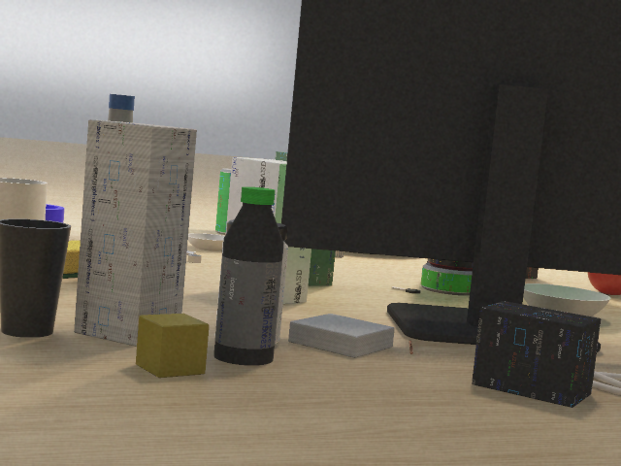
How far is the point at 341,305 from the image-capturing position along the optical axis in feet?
3.873

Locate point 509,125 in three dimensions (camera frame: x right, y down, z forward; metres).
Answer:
(0.220, -0.118, 1.052)

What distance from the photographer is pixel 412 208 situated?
3.549ft

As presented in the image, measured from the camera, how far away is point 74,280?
3.870ft

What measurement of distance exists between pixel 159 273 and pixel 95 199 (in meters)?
0.090

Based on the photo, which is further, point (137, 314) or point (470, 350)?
point (470, 350)

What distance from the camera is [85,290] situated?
35.24 inches

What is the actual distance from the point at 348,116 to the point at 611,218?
32.6 centimetres

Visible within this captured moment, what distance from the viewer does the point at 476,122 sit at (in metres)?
1.076

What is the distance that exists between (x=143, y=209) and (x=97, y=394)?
20.4cm

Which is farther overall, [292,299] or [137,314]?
[292,299]

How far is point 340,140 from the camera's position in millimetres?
1067

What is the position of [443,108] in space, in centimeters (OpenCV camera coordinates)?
(15.0, -14.0, 107.1)

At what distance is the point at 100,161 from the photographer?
0.879m

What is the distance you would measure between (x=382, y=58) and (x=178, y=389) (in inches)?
18.91

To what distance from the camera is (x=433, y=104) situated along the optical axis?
1070 millimetres

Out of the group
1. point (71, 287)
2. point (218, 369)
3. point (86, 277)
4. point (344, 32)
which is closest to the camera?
point (218, 369)
